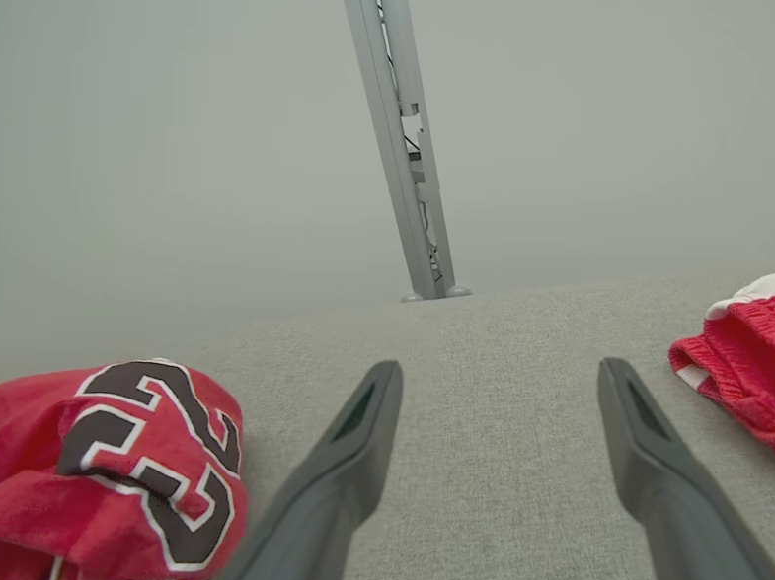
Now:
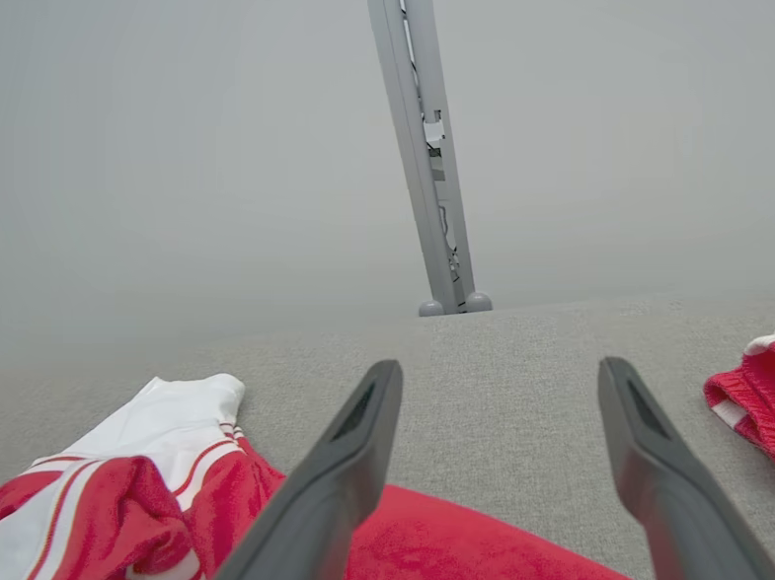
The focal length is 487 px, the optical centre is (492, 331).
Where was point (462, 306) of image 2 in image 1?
[442, 297]
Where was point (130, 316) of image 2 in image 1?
[108, 312]
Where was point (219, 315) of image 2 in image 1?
[199, 310]
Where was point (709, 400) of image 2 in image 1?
[674, 365]
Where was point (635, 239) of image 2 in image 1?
[611, 230]
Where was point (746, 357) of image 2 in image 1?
[708, 322]
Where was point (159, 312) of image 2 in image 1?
[137, 308]
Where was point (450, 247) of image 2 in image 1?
[431, 243]
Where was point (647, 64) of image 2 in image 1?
[618, 58]
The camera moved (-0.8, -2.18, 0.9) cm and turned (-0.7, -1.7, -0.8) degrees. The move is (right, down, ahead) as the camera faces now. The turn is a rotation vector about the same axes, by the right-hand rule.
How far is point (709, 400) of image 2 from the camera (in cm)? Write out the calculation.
Same point in image 1: (674, 365)
Lens distortion: small
Without the rotation = (674, 365) rotated by (0.7, 1.7, 0.8) degrees = (690, 362)
Shift in y = 362 - 400 = -38 px
Pixels from centre = 362 - 331 = 31 px
Depth = (focal length * move down - pixels from centre * move ahead) / shift = (487 * (-2.18) - 31 * 0.9) / (-38) = (-1061.66 - 27.9) / (-38) = -1089.56 / (-38) = 28.7 cm
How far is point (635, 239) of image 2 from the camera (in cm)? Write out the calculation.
Same point in image 1: (611, 230)
Lens distortion: small
Without the rotation = (611, 230) rotated by (0.7, 1.7, 0.8) degrees = (628, 225)
Shift in y = 225 - 239 = -14 px
Pixels from centre = 225 - 331 = -106 px
Depth = (focal length * move down - pixels from centre * move ahead) / shift = (487 * (-2.18) - (-106) * 0.9) / (-14) = (-1061.66 - (-95.4)) / (-14) = -966.26 / (-14) = 69.0 cm
